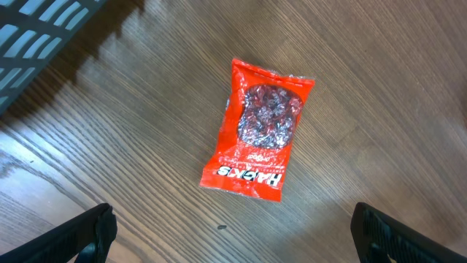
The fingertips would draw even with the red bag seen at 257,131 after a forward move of 7.1 in.
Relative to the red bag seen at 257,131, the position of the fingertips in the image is lower.
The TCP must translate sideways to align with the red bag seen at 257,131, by 1.1 in to the right.
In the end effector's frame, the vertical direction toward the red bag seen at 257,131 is down.
